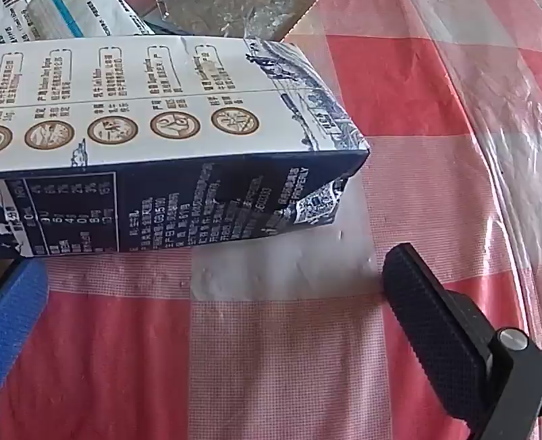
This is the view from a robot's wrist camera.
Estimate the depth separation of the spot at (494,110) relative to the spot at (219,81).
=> 5.2 centimeters
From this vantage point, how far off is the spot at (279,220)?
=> 11.9 centimeters
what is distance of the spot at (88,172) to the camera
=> 8.1 centimeters
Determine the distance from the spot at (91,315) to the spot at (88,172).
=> 4.9 centimeters
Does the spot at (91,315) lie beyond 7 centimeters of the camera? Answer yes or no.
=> Yes
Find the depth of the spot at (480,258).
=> 12.9 centimeters
